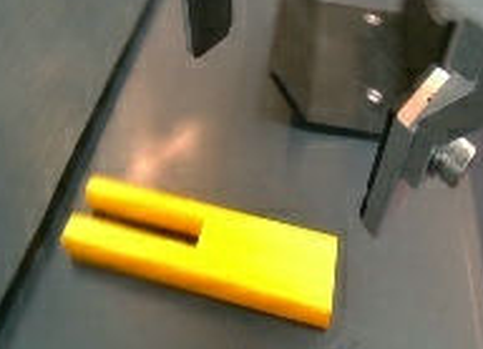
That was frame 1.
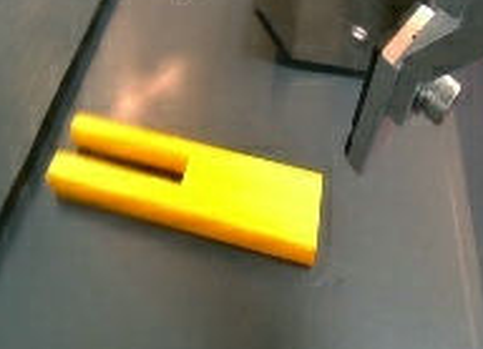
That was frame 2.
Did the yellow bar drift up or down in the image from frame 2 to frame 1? Down
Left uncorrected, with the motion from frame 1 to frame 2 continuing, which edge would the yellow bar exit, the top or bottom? Top
